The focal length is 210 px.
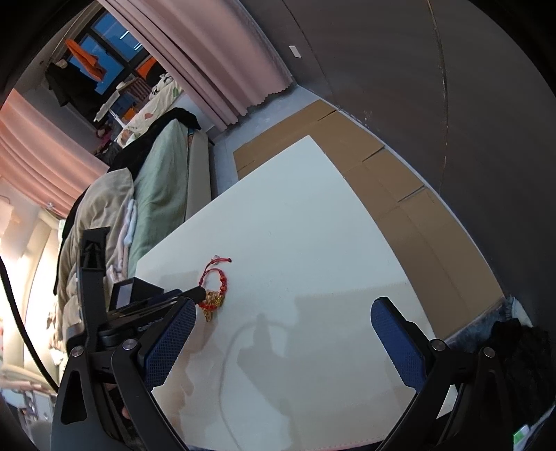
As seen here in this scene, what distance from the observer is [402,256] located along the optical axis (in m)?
0.561

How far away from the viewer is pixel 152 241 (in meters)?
0.513

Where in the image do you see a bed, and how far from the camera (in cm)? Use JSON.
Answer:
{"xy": [156, 194], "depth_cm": 62.6}

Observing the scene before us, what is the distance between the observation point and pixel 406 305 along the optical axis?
142 millimetres

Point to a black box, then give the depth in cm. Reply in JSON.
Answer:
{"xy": [134, 290], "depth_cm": 26.1}

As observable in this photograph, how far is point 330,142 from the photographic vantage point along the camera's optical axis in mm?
920

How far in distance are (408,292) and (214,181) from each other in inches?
51.18

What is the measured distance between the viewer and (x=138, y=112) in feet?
4.061

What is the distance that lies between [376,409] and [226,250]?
0.246m

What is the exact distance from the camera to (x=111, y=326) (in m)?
0.121

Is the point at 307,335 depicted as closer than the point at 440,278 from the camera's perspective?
Yes

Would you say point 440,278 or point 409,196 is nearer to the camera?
point 440,278

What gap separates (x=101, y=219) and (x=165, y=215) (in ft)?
0.849

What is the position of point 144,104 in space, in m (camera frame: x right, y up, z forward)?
(-1.377, 1.355, 1.509)

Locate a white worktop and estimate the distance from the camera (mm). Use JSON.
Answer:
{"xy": [295, 226], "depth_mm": 235}

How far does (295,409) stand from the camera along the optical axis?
0.144 meters

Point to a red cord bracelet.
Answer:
(215, 284)

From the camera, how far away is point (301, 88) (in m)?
1.359

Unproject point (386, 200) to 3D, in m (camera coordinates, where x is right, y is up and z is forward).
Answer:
(0.361, 0.132, 0.663)

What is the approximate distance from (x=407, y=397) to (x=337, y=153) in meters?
0.927

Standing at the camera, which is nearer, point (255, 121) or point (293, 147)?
point (293, 147)
